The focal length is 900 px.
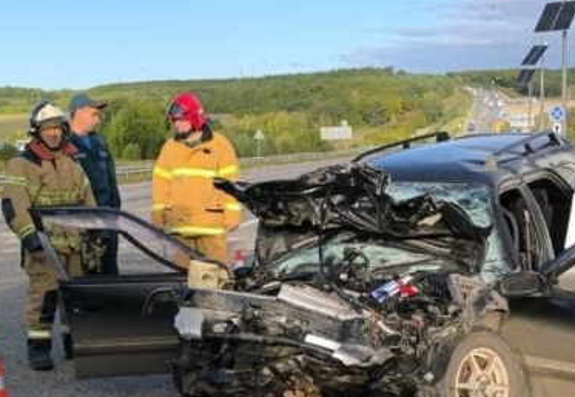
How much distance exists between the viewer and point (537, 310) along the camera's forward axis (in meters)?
4.71

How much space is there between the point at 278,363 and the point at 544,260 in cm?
194

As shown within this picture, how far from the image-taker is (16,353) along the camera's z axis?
730 centimetres

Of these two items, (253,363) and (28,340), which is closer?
(253,363)

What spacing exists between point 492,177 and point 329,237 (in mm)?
1065

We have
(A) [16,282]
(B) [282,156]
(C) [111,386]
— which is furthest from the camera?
(B) [282,156]

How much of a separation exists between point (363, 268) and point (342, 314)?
0.70 meters

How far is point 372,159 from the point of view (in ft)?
20.7

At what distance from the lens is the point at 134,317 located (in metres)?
5.45

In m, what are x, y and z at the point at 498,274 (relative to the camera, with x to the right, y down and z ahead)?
(1.18, 0.43, 4.99)

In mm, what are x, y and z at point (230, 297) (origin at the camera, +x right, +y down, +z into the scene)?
(-291, 511, 4688)

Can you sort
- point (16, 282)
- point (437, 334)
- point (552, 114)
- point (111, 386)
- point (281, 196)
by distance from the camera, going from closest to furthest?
1. point (437, 334)
2. point (281, 196)
3. point (111, 386)
4. point (16, 282)
5. point (552, 114)

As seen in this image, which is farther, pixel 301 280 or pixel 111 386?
pixel 111 386

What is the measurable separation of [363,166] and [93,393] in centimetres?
249

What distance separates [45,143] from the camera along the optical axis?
6.74m

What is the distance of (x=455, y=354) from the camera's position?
14.5 feet

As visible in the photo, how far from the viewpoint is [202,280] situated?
16.8ft

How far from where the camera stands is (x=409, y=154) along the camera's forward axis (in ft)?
20.4

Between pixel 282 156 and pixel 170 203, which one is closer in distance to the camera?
pixel 170 203

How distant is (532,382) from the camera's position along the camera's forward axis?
472 centimetres

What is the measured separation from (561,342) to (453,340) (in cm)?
60

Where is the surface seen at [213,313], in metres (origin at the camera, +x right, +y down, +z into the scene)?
(-0.38, 0.59, 4.71)

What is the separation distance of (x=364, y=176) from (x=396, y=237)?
45cm
